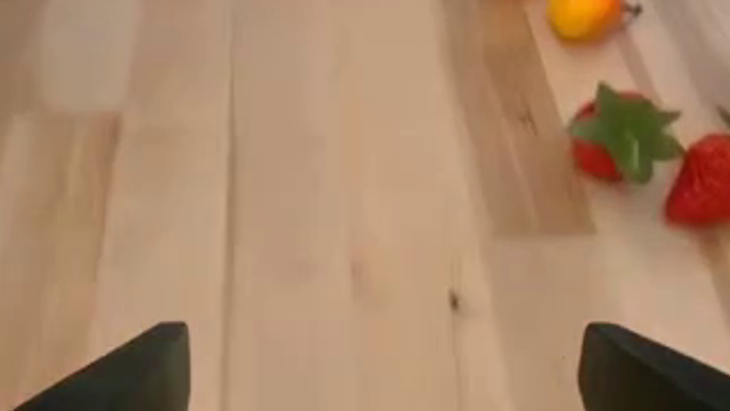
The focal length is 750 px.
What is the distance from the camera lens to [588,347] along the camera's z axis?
0.349 feet

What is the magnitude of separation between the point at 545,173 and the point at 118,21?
200 millimetres

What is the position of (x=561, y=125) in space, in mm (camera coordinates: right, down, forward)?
(78, -32, 304)

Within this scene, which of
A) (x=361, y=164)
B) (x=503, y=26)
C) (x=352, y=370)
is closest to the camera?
(x=352, y=370)

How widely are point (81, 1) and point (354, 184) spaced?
0.167m

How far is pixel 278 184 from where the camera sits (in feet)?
0.918

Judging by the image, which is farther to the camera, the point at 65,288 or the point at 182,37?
the point at 182,37

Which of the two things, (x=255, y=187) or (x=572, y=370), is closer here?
(x=572, y=370)

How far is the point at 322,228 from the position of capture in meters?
0.268

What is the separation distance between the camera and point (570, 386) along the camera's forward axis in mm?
234

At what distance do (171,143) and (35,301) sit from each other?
8.1cm

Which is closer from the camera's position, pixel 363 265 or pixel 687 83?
pixel 363 265

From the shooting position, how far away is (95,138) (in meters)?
0.290

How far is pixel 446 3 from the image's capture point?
0.349 metres

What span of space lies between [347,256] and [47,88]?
151 mm

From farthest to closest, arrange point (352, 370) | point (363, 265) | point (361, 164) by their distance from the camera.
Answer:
point (361, 164) → point (363, 265) → point (352, 370)

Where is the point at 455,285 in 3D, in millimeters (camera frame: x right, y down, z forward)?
(31, 28, 255)

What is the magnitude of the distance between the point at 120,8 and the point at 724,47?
27.2cm

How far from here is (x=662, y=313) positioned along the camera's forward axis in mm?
252

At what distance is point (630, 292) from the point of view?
25.6cm

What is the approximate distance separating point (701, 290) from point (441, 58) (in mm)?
141

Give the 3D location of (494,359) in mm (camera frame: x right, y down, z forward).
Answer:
(41, 49, 239)

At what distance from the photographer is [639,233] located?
0.272m
